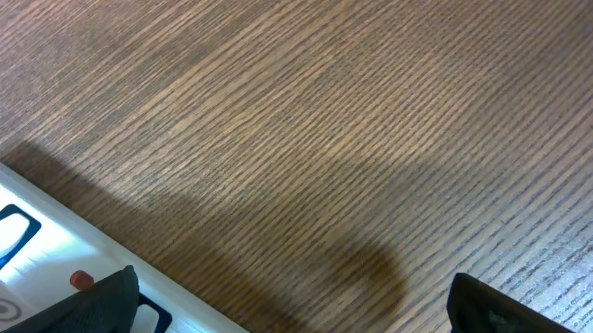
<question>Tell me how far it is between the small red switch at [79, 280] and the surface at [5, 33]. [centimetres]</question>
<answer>approx. 12.0 centimeters</answer>
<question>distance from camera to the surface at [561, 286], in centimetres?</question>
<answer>approx. 11.0 centimeters</answer>
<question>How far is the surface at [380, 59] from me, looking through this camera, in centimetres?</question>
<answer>approx. 12.9 centimeters</answer>
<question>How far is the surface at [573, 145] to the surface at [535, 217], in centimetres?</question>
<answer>approx. 3.1 centimeters</answer>
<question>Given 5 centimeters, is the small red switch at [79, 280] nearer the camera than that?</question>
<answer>no</answer>
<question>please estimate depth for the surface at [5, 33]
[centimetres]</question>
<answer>approx. 14.2 centimeters</answer>
